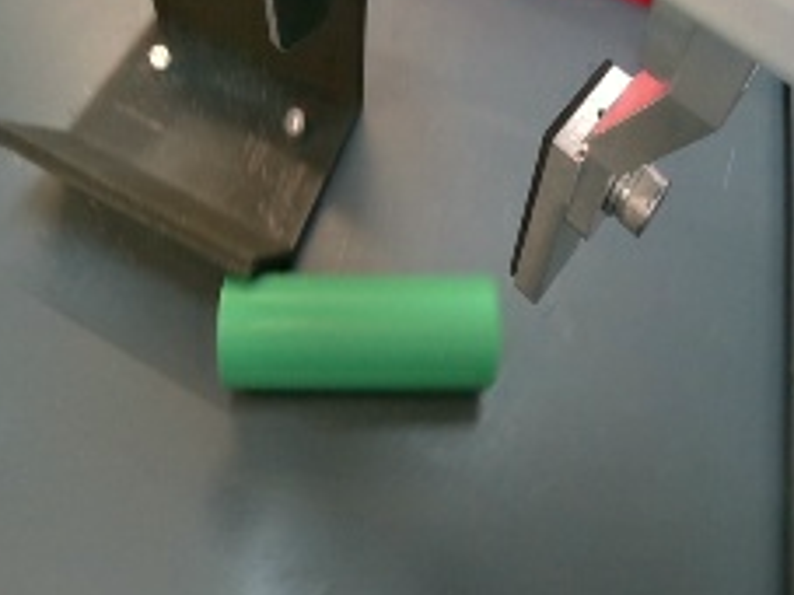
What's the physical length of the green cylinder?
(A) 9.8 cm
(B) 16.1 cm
A
